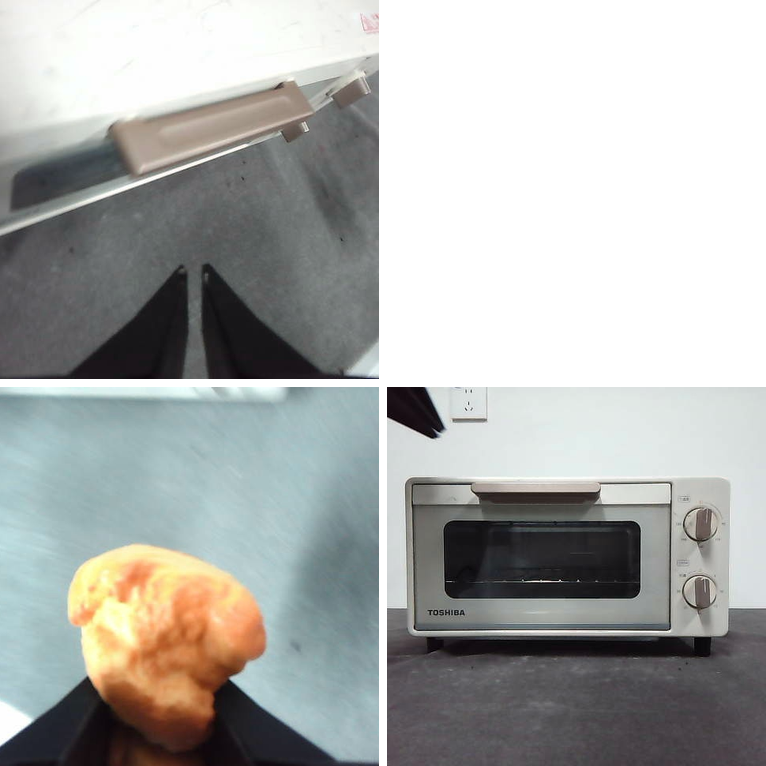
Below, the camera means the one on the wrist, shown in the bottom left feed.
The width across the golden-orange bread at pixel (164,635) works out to 0.045 m.
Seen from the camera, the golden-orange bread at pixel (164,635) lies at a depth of 0.078 m.
